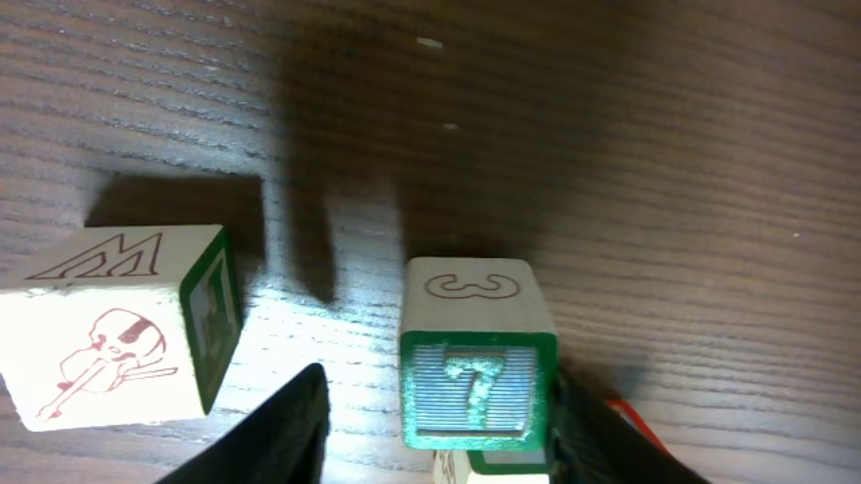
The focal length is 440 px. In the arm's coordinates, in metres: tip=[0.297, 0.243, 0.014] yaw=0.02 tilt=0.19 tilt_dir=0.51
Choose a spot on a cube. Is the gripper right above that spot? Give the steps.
Cube: pixel (121, 323)
Spot straight below the gripper: (425, 399)
Gap right in the image ≈ -0.053 m
Gap up in the image ≈ 0.026 m
Image right, in the arm's axes = (cos(yaw), sin(yaw)) = (cos(0.02), sin(0.02)) = (1.000, 0.020)
Image up, in the arm's axes = (-sin(yaw), cos(yaw)) = (-0.020, 1.000)
Move = gap right × image right + gap up × image up = -0.053 × (1.000, 0.020) + 0.026 × (-0.020, 1.000) = (-0.054, 0.025) m
Goal = tip + move = (0.297, 0.243) + (-0.054, 0.025) = (0.243, 0.268) m
Distance to move = √((-0.054)² + 0.025²) = 0.060 m
Lined up (within 0.02 m)? 0.060 ≥ 0.02, so no
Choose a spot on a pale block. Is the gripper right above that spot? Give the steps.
Pale block: pixel (515, 464)
Spot straight below the gripper: (425, 399)
Gap right in the image ≈ 0.023 m
Gap up in the image ≈ -0.022 m
Image right, in the arm's axes = (cos(yaw), sin(yaw)) = (cos(0.02), sin(0.02)) = (1.000, 0.020)
Image up, in the arm's axes = (-sin(yaw), cos(yaw)) = (-0.020, 1.000)
Move = gap right × image right + gap up × image up = 0.023 × (1.000, 0.020) + (-0.022) × (-0.020, 1.000) = (0.023, -0.022) m
Goal = tip + move = (0.297, 0.243) + (0.023, -0.022) = (0.320, 0.221) m
Distance to move = √(0.023² + (-0.022)²) = 0.032 m
Lined up (within 0.02 m)? 0.032 ≥ 0.02, so no
